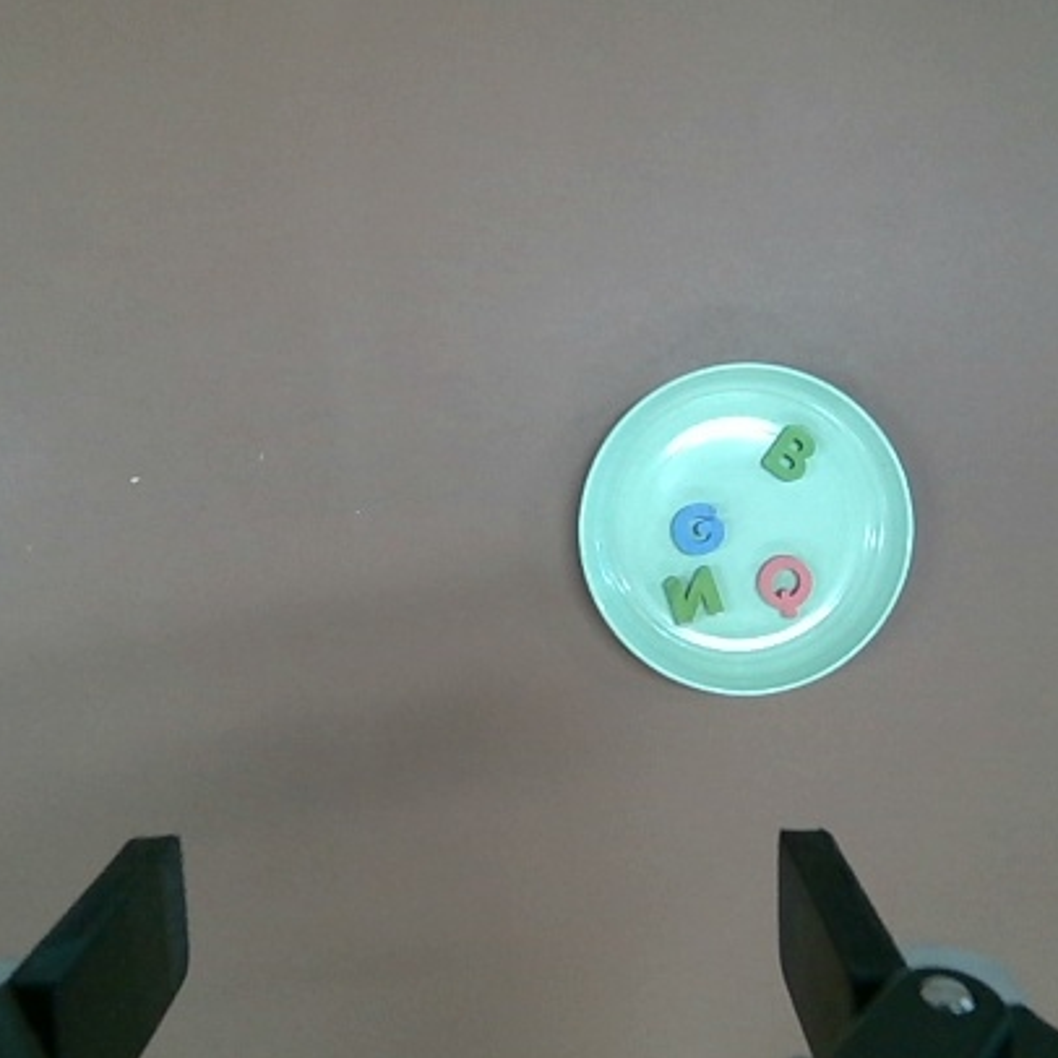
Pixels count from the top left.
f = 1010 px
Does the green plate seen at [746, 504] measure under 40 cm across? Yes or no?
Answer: yes
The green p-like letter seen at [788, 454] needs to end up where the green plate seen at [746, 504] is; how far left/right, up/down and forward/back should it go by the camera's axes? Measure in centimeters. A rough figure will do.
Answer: 2 cm left; 3 cm down; 1 cm forward
